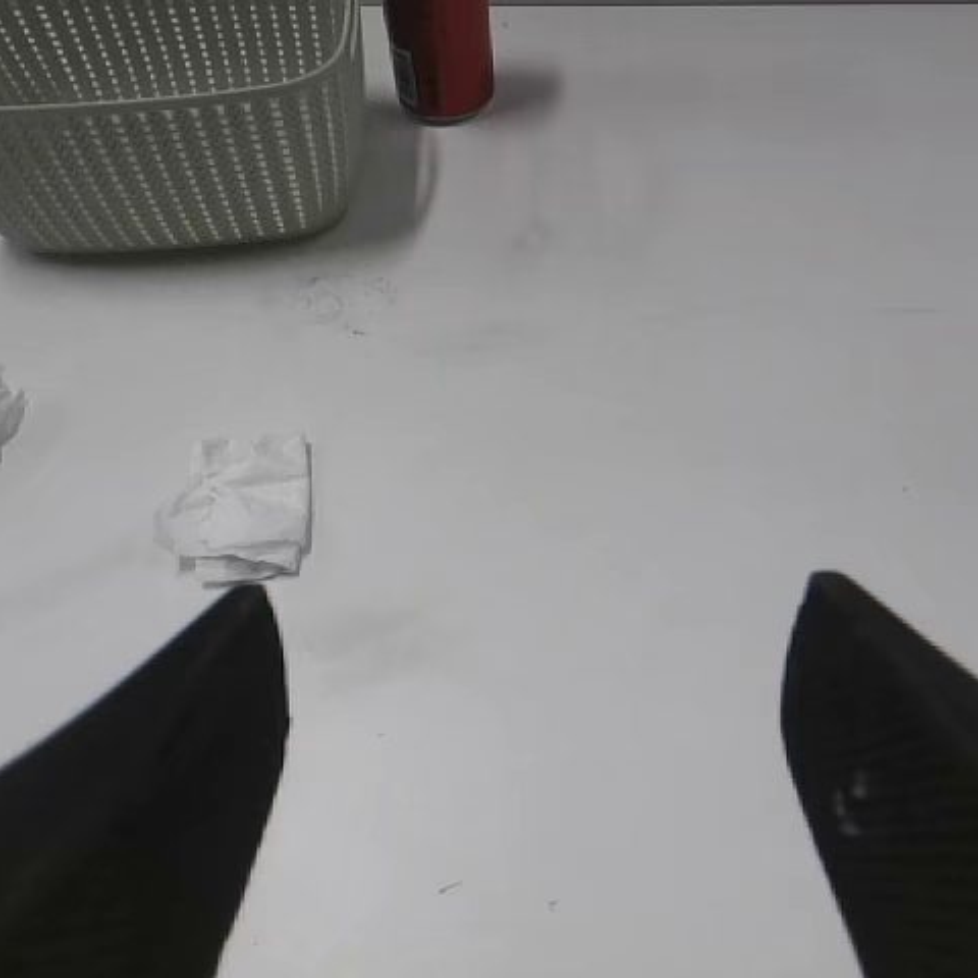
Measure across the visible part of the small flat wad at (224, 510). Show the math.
Physical span ≈ 5.7 cm
Edges: (166, 510), (310, 510)
Span in the image = 310 − 166 = 144 px
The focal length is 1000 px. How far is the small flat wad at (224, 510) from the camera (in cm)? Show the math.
Distance from the camera = focal length × physical span ÷ span in the image = 1000 × 5.7 ÷ 144 = 39.6 cm
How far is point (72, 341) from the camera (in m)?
0.461
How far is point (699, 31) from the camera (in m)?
0.609
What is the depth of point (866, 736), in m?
0.098
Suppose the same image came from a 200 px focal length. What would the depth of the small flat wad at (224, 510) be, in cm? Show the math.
Distance from the camera = focal length × physical span ÷ span in the image = 200 × 5.7 ÷ 144 = 7.9 cm
